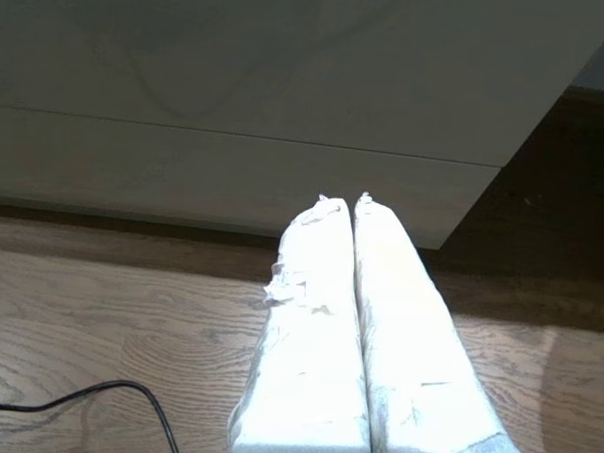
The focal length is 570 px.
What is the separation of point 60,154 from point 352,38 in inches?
16.48

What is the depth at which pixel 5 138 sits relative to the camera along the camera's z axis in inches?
26.93

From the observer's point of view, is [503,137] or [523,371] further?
[523,371]

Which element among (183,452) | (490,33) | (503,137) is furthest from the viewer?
(183,452)

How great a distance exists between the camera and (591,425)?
0.853 m

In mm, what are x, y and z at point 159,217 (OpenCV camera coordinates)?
(-218, -13, 879)

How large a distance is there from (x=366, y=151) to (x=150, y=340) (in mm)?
472

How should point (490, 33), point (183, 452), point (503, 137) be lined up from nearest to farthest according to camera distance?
point (490, 33) < point (503, 137) < point (183, 452)

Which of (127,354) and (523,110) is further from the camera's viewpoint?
(127,354)

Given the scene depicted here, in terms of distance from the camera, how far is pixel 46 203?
34.16 inches

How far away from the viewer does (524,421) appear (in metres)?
0.849

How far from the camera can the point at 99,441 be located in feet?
2.654

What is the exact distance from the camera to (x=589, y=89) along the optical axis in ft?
3.453

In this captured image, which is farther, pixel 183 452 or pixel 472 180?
pixel 183 452

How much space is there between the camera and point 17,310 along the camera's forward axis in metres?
0.880

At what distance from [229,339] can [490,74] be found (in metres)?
0.568

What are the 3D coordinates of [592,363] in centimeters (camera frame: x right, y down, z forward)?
(45.9, 21.6, 89.0)

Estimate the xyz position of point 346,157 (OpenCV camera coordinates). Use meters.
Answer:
(0.049, -0.075, 0.632)

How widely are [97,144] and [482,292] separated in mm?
624

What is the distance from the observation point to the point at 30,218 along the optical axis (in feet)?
3.092

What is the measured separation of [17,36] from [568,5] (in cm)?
44.6

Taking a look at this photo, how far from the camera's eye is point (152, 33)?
48.2cm

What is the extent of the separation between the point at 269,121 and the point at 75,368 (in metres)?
0.516
